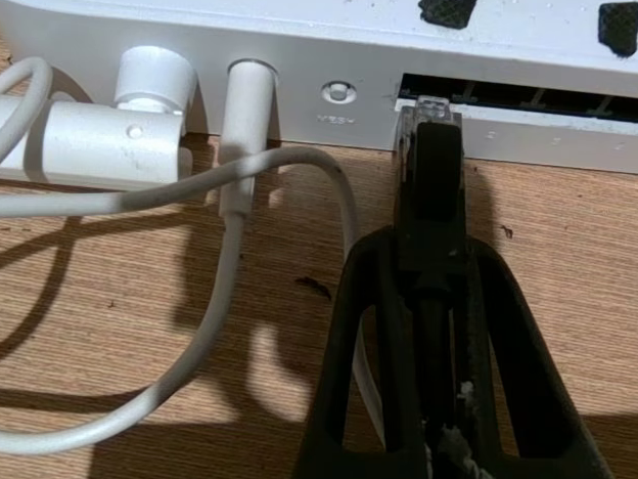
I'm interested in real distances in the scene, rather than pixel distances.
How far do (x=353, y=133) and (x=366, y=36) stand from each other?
2.6cm

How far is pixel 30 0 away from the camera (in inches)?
4.33

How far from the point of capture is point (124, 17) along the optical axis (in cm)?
10.9

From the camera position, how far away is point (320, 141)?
0.441 ft

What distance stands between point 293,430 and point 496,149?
0.223 ft

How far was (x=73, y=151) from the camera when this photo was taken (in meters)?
0.108

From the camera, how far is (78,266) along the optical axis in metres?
0.125

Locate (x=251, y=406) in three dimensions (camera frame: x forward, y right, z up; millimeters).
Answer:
(115, -12, -29)

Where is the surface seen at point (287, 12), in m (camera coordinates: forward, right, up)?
(0.109, -0.005, 0.036)

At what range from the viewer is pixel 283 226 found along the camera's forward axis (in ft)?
0.425

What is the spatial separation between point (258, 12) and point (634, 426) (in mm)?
98

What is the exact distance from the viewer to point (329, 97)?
121mm

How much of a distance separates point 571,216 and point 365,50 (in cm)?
5.7

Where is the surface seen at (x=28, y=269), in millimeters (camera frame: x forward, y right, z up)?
(125, -53, -6)

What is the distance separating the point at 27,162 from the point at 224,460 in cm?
5.8

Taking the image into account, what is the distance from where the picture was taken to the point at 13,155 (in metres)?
0.108

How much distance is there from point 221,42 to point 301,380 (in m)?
0.058

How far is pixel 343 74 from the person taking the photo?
0.115 metres
